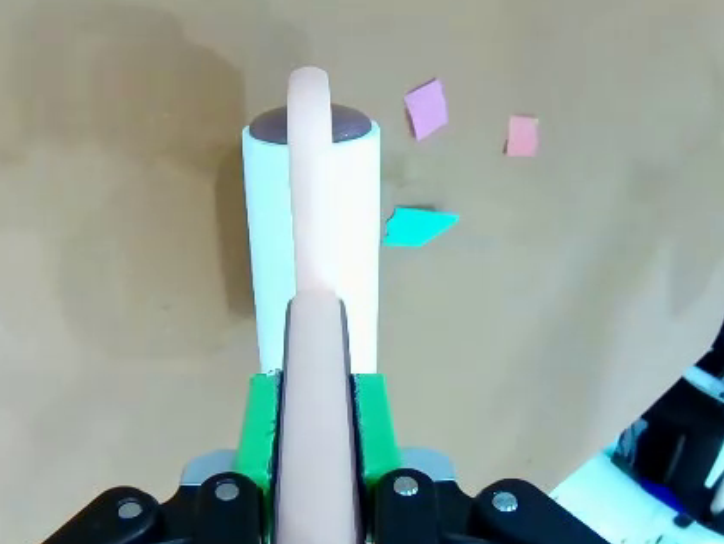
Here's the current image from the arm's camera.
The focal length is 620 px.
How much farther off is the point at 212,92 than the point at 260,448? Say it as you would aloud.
ten centimetres
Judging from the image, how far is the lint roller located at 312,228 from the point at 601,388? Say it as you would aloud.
forty-seven centimetres
